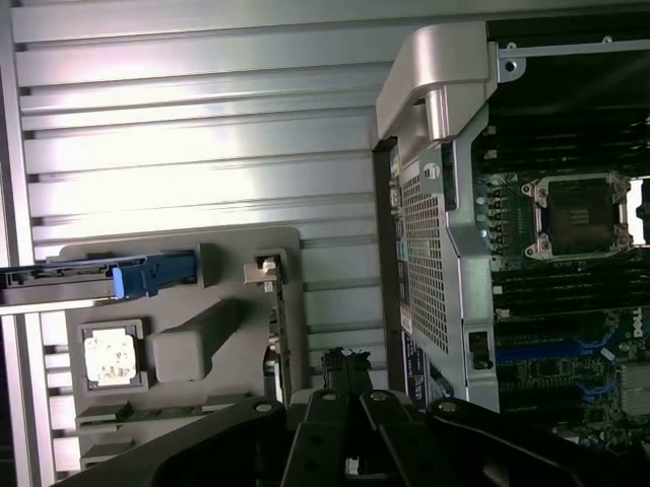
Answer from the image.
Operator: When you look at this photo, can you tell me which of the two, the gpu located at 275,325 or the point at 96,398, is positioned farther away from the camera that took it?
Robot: point at 96,398
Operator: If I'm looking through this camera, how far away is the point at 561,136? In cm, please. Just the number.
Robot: 35.0
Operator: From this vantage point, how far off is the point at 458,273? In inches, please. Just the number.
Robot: 8.0
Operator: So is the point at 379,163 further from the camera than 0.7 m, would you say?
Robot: nope
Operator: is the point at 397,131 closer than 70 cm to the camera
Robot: yep
